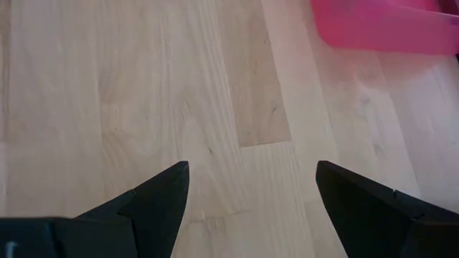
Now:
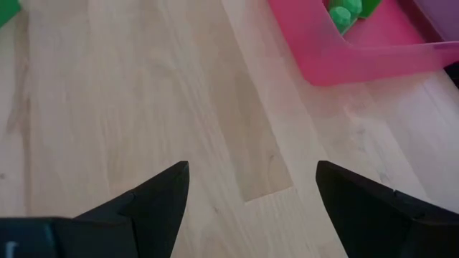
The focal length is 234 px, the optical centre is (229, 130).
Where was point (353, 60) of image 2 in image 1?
[379, 20]
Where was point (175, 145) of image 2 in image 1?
[176, 77]
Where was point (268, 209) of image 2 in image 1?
[263, 159]
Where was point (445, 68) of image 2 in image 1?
[457, 55]
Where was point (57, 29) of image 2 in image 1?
out of view
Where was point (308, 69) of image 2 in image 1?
[326, 27]
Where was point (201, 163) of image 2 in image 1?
[202, 101]
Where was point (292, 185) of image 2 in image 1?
[290, 140]
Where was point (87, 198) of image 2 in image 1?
[76, 116]
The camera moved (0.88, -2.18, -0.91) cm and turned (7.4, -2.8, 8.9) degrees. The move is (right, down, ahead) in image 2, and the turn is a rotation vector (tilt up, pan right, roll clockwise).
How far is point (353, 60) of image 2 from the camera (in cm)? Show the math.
Same point in image 1: (379, 20)
Lens distortion: small
With the camera's turn undone = (379, 20) rotated by (-7.4, 2.8, -8.9) degrees = (370, 31)
Parallax in y = 31 - 60 = -29 px
Pixels from centre = 31 - 130 = -99 px
Depth = (focal length · move down - pixels from centre · move ahead) / parallax = (234 · (-2.18) - (-99) · (-0.91)) / (-29) = (-510.12 - 90.09) / (-29) = -600.21 / (-29) = 20.7 cm
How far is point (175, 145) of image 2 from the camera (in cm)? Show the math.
Same point in image 1: (176, 77)
Lens distortion: small
With the camera's turn undone = (176, 77) rotated by (-7.4, 2.8, -8.9) degrees = (184, 116)
Parallax in y = 116 - 145 = -29 px
Pixels from centre = 116 - 130 = -14 px
Depth = (focal length · move down - pixels from centre · move ahead) / parallax = (234 · (-2.18) - (-14) · (-0.91)) / (-29) = (-510.12 - 12.74) / (-29) = -522.86 / (-29) = 18.0 cm
